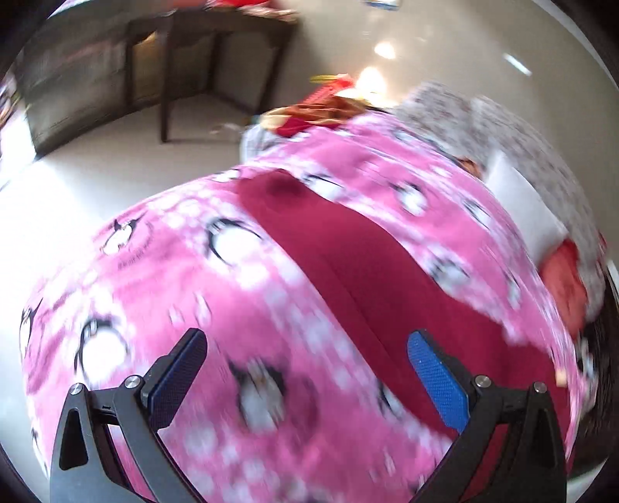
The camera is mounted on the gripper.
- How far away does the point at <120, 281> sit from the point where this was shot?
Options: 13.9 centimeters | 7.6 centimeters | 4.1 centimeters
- 13.9 centimeters
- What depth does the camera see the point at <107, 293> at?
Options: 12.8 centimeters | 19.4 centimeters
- 12.8 centimeters
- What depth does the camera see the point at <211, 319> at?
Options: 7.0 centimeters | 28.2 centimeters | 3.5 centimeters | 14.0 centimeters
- 14.0 centimeters
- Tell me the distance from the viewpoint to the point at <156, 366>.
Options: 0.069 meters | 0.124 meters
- 0.069 meters
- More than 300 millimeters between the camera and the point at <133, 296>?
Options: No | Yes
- No
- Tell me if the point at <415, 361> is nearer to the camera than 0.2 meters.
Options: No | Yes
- Yes
